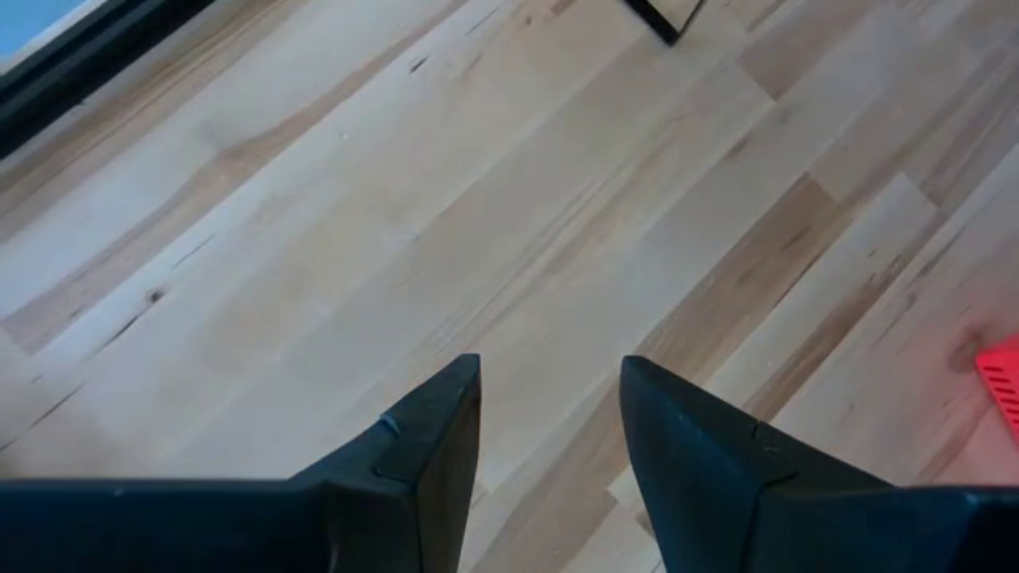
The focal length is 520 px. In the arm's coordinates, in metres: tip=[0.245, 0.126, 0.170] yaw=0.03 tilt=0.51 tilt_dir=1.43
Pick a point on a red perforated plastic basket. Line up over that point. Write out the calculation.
Red perforated plastic basket: at (995, 357)
Going straight down, the gripper lands at: (502, 374)
Offset right in the picture ≈ 0.293 m
Offset up in the picture ≈ 0.007 m
Picture right, in the arm's axes = (cos(yaw), sin(yaw)) = (cos(0.03), sin(0.03)) = (1.000, 0.030)
Picture up, in the arm's axes = (-sin(yaw), cos(yaw)) = (-0.030, 1.000)
Move = offset right × picture right + offset up × picture up = 0.293 × (1.000, 0.030) + 0.007 × (-0.030, 1.000) = (0.293, 0.016) m
Target = tip + move = (0.245, 0.126) + (0.293, 0.016) = (0.538, 0.142) m
Distance to move = √(0.293² + 0.016²) = 0.293 m
Lined up already (within 0.02 m)? 0.293 ≥ 0.02, so no
